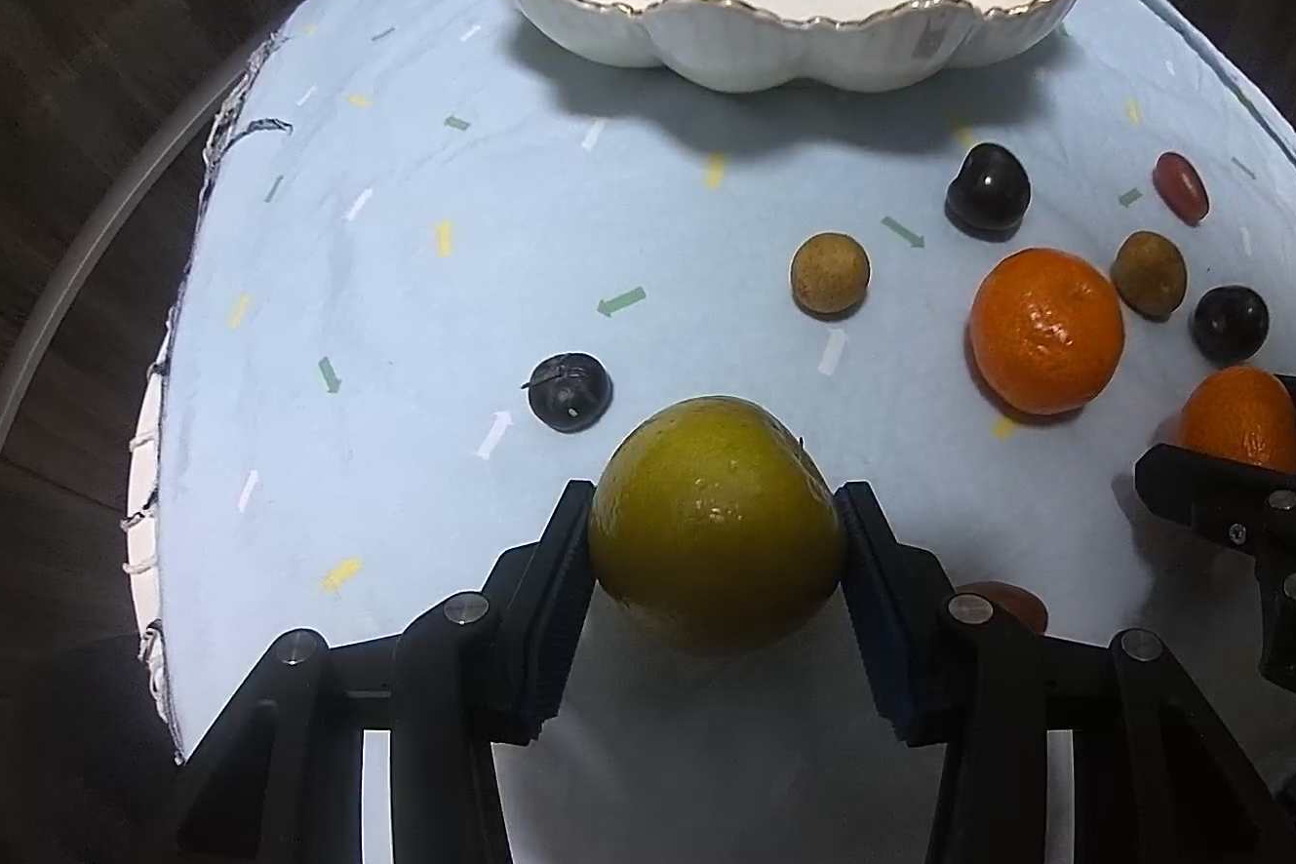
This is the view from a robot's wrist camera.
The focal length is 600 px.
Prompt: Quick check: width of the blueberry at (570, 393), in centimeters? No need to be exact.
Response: Around 2 cm.

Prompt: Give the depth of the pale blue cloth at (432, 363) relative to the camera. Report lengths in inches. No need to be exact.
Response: Around 7 in.

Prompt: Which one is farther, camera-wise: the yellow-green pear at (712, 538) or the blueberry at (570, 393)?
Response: The blueberry.

